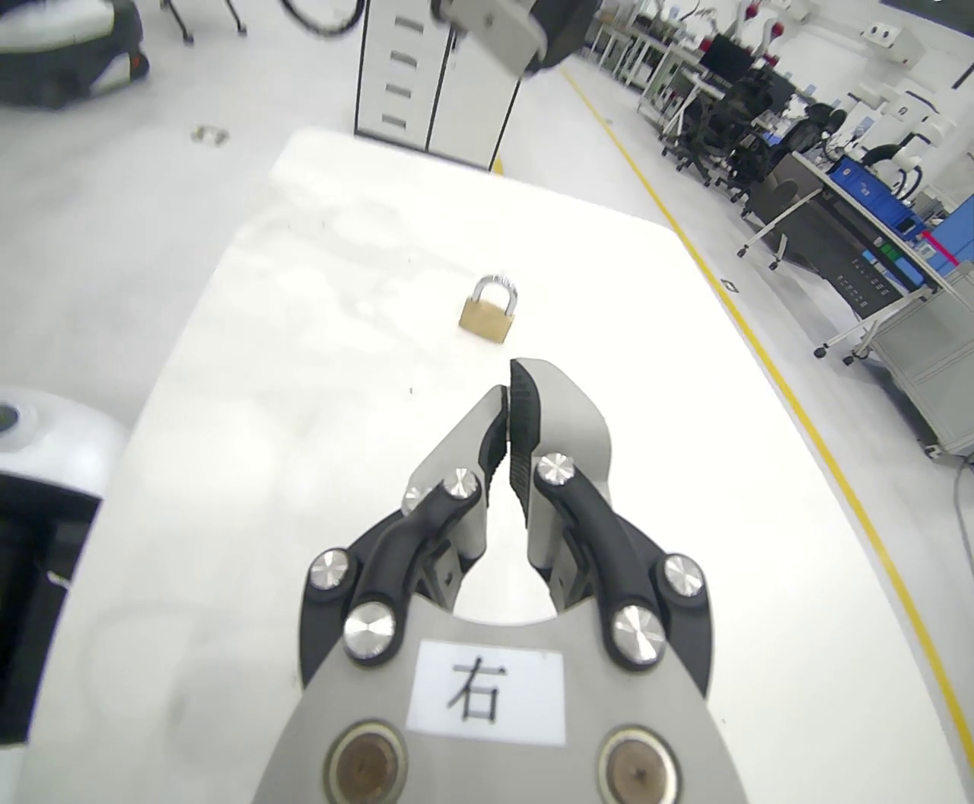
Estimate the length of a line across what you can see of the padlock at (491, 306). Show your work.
Real size ≈ 4.1 cm
Edge pixels: (468, 296), (513, 316)
Size in pixels = √((513 − 468)² + (316 − 296)²) = 49 px
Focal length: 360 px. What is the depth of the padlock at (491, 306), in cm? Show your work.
Distance from the camera = focal length × real size / size in pixels = 360 × 4.1 / 49 = 30.1 cm
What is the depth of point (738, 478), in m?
0.332
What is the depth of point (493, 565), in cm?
22.1
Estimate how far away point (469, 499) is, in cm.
8.0
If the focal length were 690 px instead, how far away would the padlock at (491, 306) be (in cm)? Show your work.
Distance from the camera = focal length × real size / size in pixels = 690 × 4.1 / 49 = 57.7 cm
